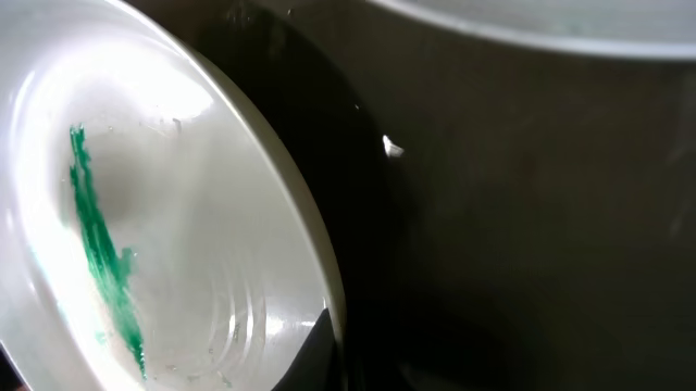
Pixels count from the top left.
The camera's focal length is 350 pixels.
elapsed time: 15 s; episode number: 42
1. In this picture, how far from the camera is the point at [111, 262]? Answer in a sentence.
The distance from the camera to the point at [111, 262] is 0.136 meters.
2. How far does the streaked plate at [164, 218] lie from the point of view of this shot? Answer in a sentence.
The range from the camera to the streaked plate at [164, 218] is 0.119 meters.
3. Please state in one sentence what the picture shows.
The picture shows a close view of a shiny white dish with a green smear on it, set against a dark surface.
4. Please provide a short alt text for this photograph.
White dish with a green streak
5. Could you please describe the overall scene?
A glossy white dish marked with a green streak fills the left side of the view, above a dark surface. The edge of another pale object appears at the top right, and a small white fragment lies on the dark surface. Part of a dark object is visible at the bottom edge, near the rim of the dish.
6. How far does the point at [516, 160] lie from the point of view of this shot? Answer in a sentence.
The z-distance from the camera to the point at [516, 160] is 0.069 meters.
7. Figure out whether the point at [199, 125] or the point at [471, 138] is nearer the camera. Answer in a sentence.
Between the point at [199, 125] and the point at [471, 138], the nearer to the camera turns out to be the point at [471, 138].
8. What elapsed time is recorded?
The recorded elapsed time is 15 seconds.
